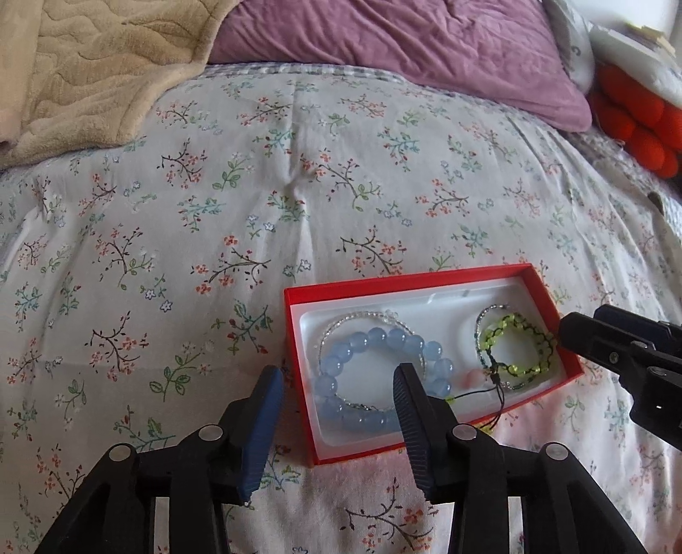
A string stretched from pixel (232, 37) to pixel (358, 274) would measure 19 in.
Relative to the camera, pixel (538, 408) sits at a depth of 8 in.
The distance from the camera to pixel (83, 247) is 9 in.
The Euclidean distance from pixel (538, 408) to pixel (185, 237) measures 12 in.
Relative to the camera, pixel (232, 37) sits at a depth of 15 in.
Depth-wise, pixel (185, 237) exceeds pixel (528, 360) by 2 in.
